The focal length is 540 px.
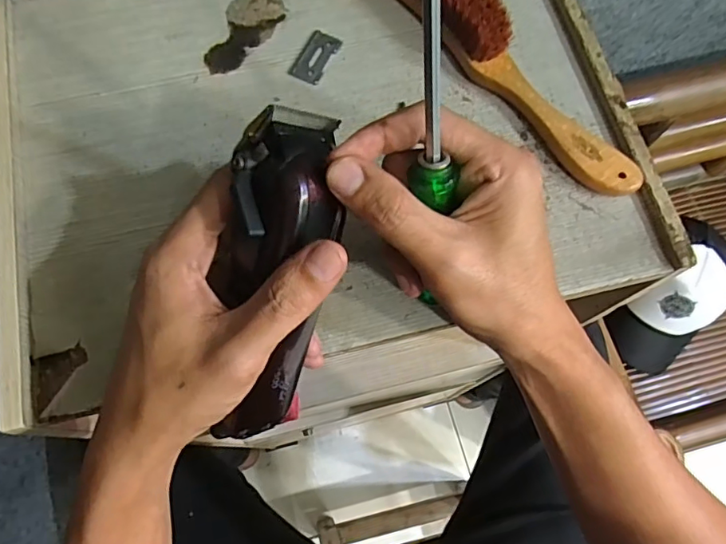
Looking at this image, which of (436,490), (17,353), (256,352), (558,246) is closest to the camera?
(256,352)

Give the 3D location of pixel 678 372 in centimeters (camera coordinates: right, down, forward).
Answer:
(51.1, 16.2, 86.7)

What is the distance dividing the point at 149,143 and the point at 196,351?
6.91 inches

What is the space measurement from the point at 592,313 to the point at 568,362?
0.17 metres

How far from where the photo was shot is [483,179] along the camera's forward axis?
0.780ft

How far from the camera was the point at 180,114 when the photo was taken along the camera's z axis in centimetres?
35.4

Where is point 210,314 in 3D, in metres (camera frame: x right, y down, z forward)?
(-0.069, 0.019, 0.241)

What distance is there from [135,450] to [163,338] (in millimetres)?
53

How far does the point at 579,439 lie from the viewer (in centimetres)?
28.5

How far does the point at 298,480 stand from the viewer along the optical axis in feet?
3.60

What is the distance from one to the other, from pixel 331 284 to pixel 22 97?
0.888 ft

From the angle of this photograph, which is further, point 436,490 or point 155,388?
point 436,490

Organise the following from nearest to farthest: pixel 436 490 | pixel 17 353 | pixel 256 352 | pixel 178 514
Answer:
pixel 256 352 → pixel 17 353 → pixel 178 514 → pixel 436 490

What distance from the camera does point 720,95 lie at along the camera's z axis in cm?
68.4

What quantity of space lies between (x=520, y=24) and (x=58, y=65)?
320mm

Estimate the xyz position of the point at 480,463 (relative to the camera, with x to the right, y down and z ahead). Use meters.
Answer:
(0.136, 0.221, 0.618)

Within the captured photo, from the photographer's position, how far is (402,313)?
31.4cm

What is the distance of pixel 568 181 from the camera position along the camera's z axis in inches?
13.33

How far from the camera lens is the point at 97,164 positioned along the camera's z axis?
1.115 feet

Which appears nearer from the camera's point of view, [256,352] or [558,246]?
[256,352]

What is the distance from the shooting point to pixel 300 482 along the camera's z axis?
1095mm

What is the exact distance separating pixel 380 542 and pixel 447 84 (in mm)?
1015

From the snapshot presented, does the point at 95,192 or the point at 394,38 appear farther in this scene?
the point at 394,38
